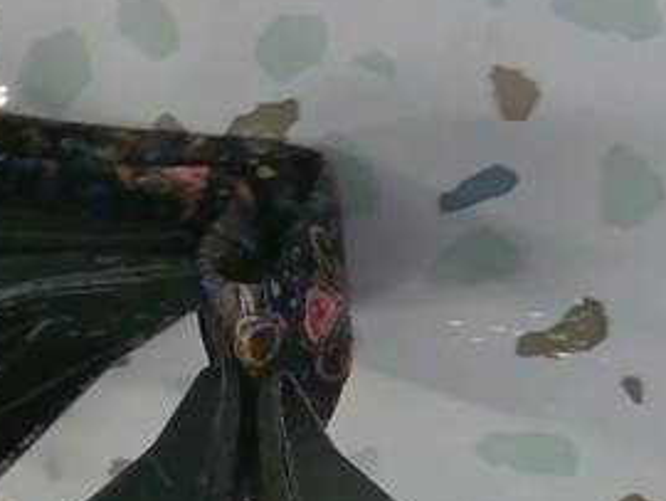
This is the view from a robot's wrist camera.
Q: Where along the depth axis is the spot at pixel (159, 1), counting from the camera?
(A) 31.4 centimetres
(B) 49.1 centimetres
(C) 20.0 centimetres
A: C
Q: Is the spot at pixel (506, 11) at less than 40 centimetres from the camera?
(A) Yes
(B) No
A: A
Q: Depth check: which is nearer the camera, the spot at pixel (220, 164) or the spot at pixel (321, 324)?
(A) the spot at pixel (321, 324)
(B) the spot at pixel (220, 164)
A: A
Q: How far is the spot at pixel (250, 396) from me, looking through this camera?
(A) 13.8 centimetres
(B) 24.8 centimetres
(C) 44.7 centimetres
(D) 7.7 centimetres
A: A
Q: Length of the straight line joining the spot at pixel (294, 260) and the spot at pixel (321, 324)? In cm, please.
A: 1.3 centimetres
